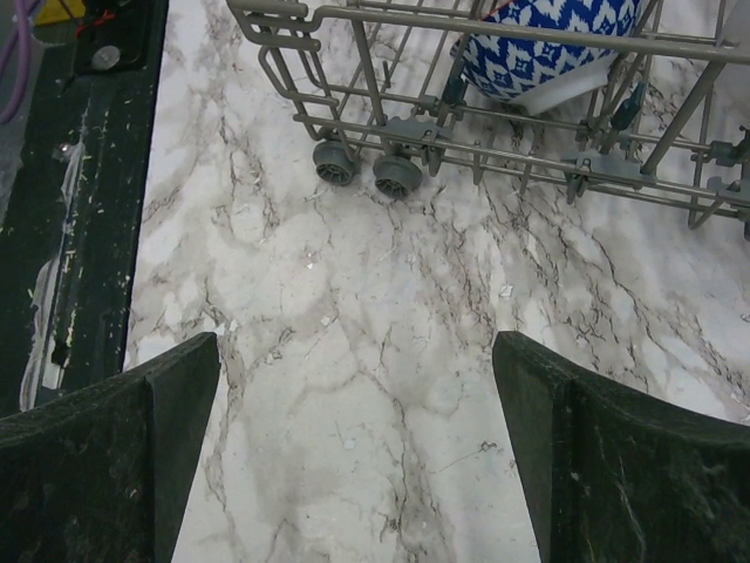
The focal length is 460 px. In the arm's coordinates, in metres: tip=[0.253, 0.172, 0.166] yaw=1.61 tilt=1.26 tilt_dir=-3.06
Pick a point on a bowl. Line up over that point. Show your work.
Bowl: at (534, 75)
Going straight down, the gripper lands at: (397, 401)
Gap right in the picture ≈ 0.092 m
Gap up in the picture ≈ 0.167 m
Picture right, in the arm's axes = (cos(yaw), sin(yaw)) = (cos(1.61), sin(1.61)) = (-0.039, 0.999)
Picture up, in the arm's axes = (-sin(yaw), cos(yaw)) = (-0.999, -0.039)
Move = gap right * picture right + gap up * picture up = 0.092 * (-0.039, 0.999) + 0.167 * (-0.999, -0.039) = (-0.170, 0.085) m
Target = tip + move = (0.253, 0.172) + (-0.170, 0.085) = (0.083, 0.257) m
Length of the move = sqrt((-0.170)^2 + 0.085^2) = 0.190 m
Lined up before moving (within 0.02 m)? 0.190 >= 0.02, so no
